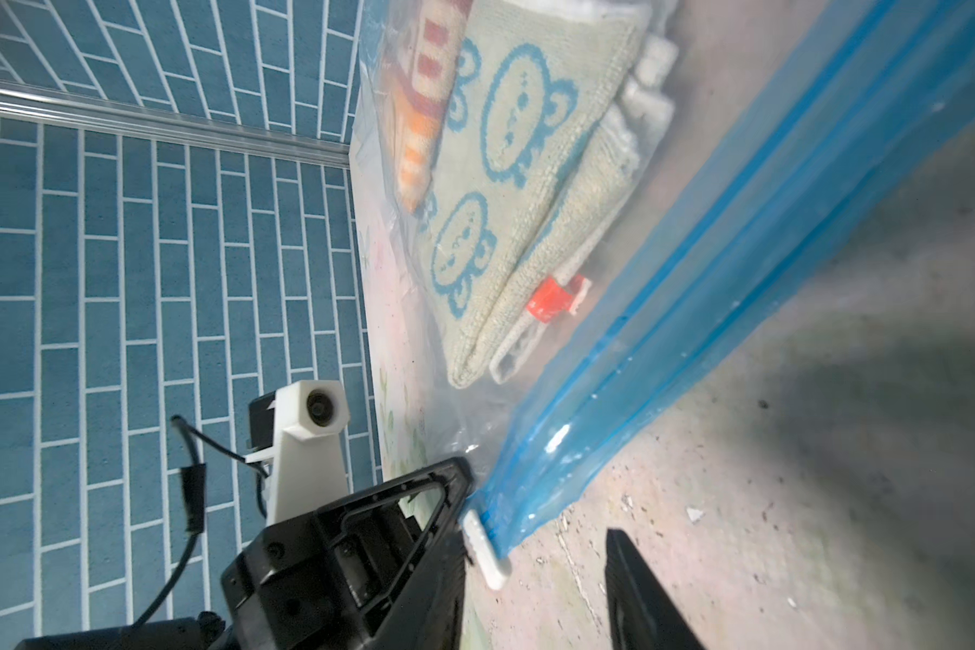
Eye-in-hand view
| the towel @ <536, 93> fingertip range | 15.0 cm |
